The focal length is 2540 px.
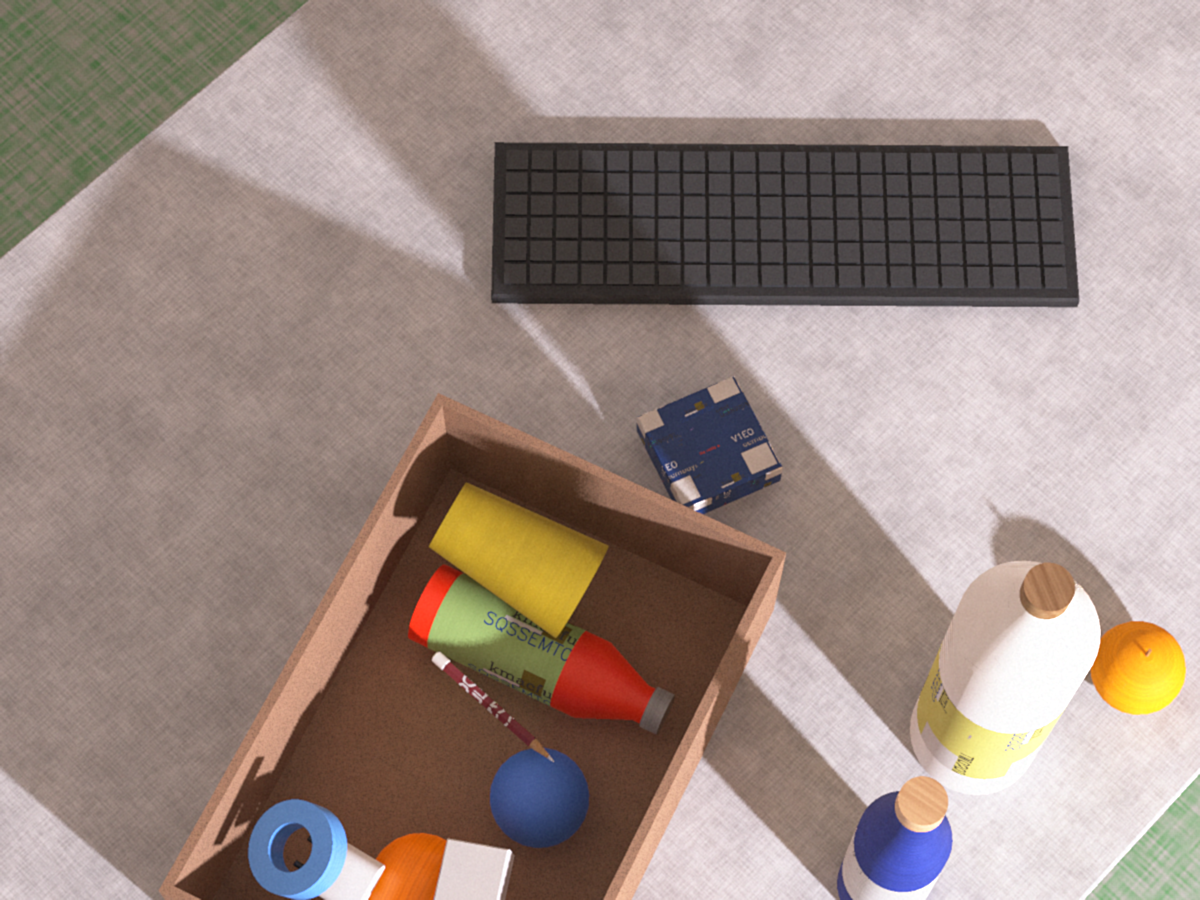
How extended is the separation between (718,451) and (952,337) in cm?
20.5

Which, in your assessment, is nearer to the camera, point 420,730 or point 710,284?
point 420,730

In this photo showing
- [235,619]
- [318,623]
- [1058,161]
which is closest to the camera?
[318,623]

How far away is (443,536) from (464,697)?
0.140 m

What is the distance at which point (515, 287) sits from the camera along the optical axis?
1874mm

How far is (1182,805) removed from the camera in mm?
2384

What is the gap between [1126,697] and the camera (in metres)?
1.728

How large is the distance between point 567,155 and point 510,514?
34.6 centimetres

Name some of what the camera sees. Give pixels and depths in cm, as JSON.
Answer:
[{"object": "bottle", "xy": [898, 845], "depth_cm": 155.6}, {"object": "cup", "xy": [519, 555], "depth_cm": 168.1}]

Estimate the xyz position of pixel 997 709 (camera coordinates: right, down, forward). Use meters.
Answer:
(0.245, 0.160, 1.564)

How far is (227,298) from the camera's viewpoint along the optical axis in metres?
1.885

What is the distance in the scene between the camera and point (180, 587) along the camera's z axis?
1800mm

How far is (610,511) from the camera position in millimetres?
1754

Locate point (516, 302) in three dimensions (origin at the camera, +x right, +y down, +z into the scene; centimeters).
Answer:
(-6.2, -10.9, 188.1)

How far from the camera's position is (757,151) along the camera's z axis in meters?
1.918

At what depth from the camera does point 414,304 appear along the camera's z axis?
6.182ft

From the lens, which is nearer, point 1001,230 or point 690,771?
point 690,771

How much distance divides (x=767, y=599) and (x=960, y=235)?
1.161 ft
